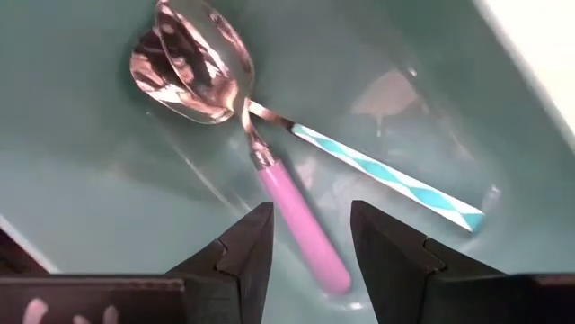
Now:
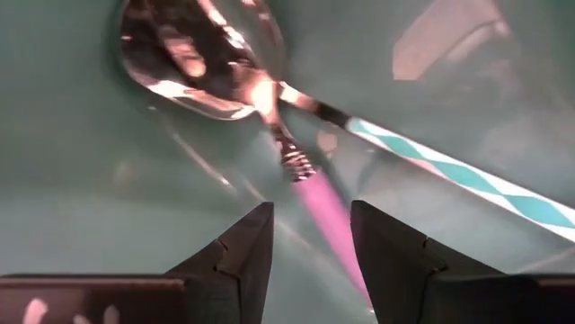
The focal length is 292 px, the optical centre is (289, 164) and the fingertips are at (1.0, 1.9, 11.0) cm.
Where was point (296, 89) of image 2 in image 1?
[260, 104]
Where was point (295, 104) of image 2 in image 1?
[258, 116]
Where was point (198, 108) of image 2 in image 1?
[184, 113]
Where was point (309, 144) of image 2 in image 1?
[269, 143]
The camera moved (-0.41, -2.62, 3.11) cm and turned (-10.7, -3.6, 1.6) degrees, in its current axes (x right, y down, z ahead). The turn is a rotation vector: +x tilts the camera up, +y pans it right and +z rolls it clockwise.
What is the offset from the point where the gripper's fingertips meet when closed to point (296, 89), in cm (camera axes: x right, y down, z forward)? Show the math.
Same point in image 1: (260, 104)
Lens distortion: small
With the camera's turn undone = (260, 104) rotated by (10.7, 3.6, -1.6) degrees = (275, 45)
Parallax in y = 45 - 89 = -44 px
Pixels from centre = 45 - 164 = -119 px
Depth = (focal length × move down - pixels from centre × move ahead) / parallax = (292 × (-2.62) - (-119) × 3.11) / (-44) = (-765.04 - (-370.09)) / (-44) = -394.95 / (-44) = 9.0 cm
Right of the camera = (x - centre x) × depth / focal length = (296 - 289) × 9.0 / 292 = 0.2 cm
Down from the camera = (y - centre y) × depth / focal length = (89 - 164) × 9.0 / 292 = -2.3 cm
From the fingertips = (right, down, depth) - fingertips = (0.2, -2.3, 9.0) - (1.0, 1.9, 11.0) = (-0.8, -4.2, -2.0) cm
Between the fingers? no
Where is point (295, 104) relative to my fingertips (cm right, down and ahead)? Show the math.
Same point in image 1: (258, 116)
Lens distortion: small
With the camera's turn undone = (258, 116) rotated by (10.7, 3.6, -1.6) degrees = (273, 59)
Parallax in y = 59 - 104 = -45 px
Pixels from centre = 59 - 164 = -105 px
Depth = (focal length × move down - pixels from centre × move ahead) / parallax = (292 × (-2.62) - (-105) × 3.11) / (-45) = (-765.04 - (-326.55)) / (-45) = -438.49 / (-45) = 9.7 cm
Right of the camera = (x - centre x) × depth / focal length = (295 - 289) × 9.7 / 292 = 0.2 cm
Down from the camera = (y - centre y) × depth / focal length = (104 - 164) × 9.7 / 292 = -2.0 cm
From the fingertips = (right, down, depth) - fingertips = (0.2, -2.0, 9.7) - (1.0, 1.9, 11.0) = (-0.8, -3.9, -1.3) cm
Between the fingers? no
